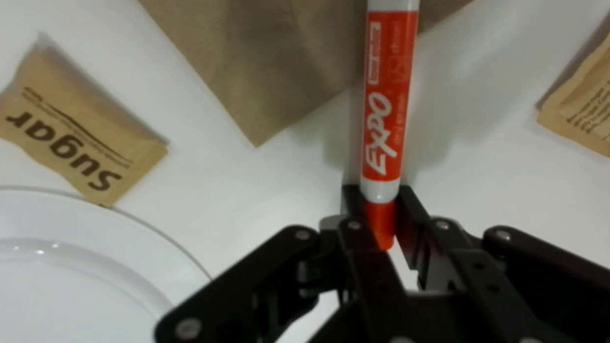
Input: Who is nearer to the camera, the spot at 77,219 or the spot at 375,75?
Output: spot at 375,75
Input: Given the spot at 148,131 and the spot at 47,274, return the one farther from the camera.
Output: spot at 47,274
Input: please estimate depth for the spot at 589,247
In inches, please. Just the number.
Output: 7.3
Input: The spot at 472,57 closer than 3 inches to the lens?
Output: no
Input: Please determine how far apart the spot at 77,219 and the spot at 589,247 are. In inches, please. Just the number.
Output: 9.9
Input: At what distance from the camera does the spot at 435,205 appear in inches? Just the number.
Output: 6.8
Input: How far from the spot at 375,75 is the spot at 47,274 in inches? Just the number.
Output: 7.1
